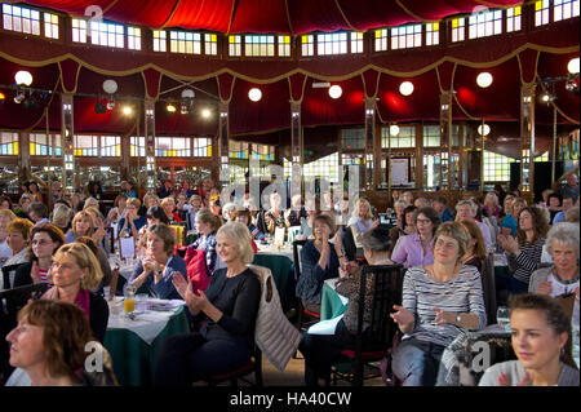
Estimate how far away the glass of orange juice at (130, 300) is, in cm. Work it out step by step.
Opposite edges: (129, 284), (128, 313)
Real size: about 17.6 cm
Size in the image = sqrt((129 - 128)^2 + (313 - 284)^2) = 29 px
Focal length: about 510 px
Depth = focal length * real size / size in the image = 510 * 17.6 / 29 = 309.5 cm
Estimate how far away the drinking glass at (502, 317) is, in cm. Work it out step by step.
Opposite edges: (504, 306), (505, 331)
Real size: about 13.2 cm
Size in the image = sqrt((505 - 504)^2 + (331 - 306)^2) = 25 px
Depth = focal length * real size / size in the image = 510 * 13.2 / 25 = 269.3 cm
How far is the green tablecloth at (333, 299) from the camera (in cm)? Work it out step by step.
Opposite edges: (335, 279), (332, 318)
Real size: about 30.4 cm
Size in the image = sqrt((335 - 332)^2 + (318 - 279)^2) = 39 px
Depth = focal length * real size / size in the image = 510 * 30.4 / 39 = 397.5 cm
